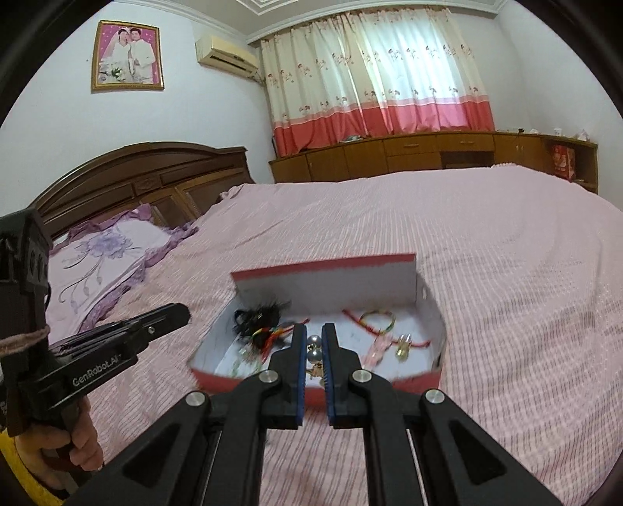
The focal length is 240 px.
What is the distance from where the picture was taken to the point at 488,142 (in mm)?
1546

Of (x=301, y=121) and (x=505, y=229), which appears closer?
(x=505, y=229)

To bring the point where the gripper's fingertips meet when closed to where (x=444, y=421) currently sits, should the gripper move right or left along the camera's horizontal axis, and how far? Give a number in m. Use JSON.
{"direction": "right", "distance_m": 0.038}

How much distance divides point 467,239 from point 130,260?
0.95 m

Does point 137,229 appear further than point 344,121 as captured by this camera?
No

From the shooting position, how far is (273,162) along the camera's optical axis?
90.15 inches

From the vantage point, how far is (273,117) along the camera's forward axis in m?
2.20

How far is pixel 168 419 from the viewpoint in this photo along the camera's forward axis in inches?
2.04

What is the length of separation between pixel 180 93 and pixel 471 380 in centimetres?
195.7

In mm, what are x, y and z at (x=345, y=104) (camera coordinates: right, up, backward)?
(339, 1696, -2002)

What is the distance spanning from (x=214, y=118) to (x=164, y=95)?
0.53 meters

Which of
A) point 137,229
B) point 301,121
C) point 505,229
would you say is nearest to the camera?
point 505,229

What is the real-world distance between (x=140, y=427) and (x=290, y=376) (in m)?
0.28

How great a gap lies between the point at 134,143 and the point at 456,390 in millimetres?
1549

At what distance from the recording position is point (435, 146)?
176.6 centimetres

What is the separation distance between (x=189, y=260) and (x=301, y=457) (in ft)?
2.22

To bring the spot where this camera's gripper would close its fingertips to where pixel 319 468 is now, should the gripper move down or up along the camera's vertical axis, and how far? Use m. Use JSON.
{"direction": "down", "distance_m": 0.131}

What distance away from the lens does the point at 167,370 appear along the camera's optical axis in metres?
0.29

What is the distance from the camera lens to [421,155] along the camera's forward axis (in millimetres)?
1840

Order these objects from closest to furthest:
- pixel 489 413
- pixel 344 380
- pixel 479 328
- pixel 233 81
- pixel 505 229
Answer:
pixel 344 380
pixel 489 413
pixel 479 328
pixel 505 229
pixel 233 81

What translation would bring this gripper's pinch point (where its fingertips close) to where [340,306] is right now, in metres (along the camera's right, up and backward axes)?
(0.041, -0.016, -0.217)

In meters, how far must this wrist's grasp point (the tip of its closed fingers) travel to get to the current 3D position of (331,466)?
0.13

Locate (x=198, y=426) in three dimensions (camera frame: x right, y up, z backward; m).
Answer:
(-0.033, -0.046, -0.053)

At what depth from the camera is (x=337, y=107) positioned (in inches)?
79.96

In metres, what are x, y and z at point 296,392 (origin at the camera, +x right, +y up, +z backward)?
(-0.006, -0.042, -0.074)

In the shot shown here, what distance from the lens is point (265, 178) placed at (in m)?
2.24
